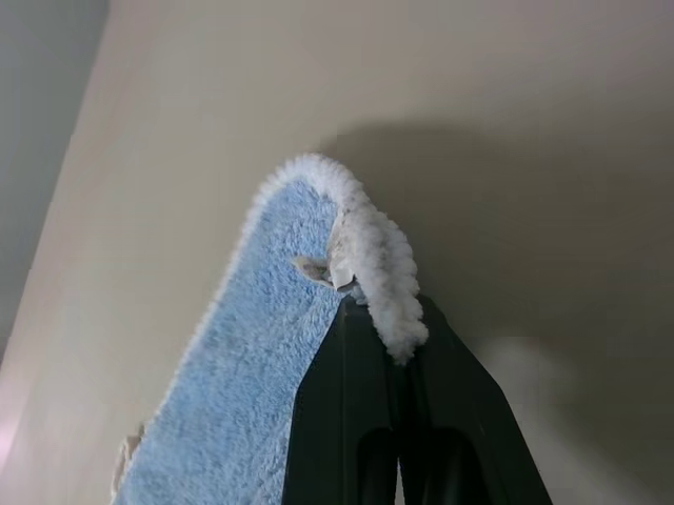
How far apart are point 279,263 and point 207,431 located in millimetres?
69

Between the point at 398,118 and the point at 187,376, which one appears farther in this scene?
the point at 187,376

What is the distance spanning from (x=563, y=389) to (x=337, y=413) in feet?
0.16

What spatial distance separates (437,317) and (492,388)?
0.049 ft

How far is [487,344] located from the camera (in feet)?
0.29

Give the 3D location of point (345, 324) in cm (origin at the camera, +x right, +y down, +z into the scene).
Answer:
(0.3, 1.3, 7.2)

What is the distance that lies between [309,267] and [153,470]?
12.6 cm

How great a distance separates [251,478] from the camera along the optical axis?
0.13m

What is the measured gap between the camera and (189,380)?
0.15 m

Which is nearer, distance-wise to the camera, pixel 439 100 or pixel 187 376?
pixel 439 100

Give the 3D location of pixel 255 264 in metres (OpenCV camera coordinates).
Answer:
(-0.024, 0.004, 0.131)

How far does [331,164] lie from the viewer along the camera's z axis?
0.10 metres

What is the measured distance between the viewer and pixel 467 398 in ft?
0.21

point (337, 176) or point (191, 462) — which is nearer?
point (337, 176)

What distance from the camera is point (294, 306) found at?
122 millimetres

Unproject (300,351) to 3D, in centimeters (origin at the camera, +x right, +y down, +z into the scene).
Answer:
(-0.9, 2.9, 12.0)

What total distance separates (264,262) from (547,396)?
8.3cm

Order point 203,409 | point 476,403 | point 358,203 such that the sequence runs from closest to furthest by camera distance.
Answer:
1. point 476,403
2. point 358,203
3. point 203,409

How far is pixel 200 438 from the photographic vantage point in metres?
0.15

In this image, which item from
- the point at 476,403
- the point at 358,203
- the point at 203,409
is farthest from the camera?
the point at 203,409

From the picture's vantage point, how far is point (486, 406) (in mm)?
62

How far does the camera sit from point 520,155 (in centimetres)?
8.8
